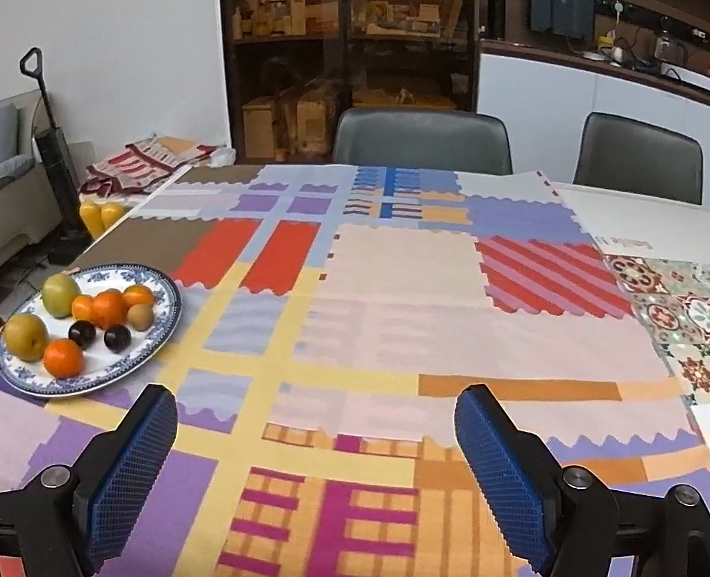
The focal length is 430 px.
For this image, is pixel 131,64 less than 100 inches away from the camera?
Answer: yes
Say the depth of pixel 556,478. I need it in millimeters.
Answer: 77 millimeters
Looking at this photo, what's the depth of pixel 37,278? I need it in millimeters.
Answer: 1708 millimeters
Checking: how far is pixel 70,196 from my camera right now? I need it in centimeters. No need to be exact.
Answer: 173 centimeters
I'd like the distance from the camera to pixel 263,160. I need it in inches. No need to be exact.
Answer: 59 inches
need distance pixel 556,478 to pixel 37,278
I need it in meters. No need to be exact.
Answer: 2.30 meters
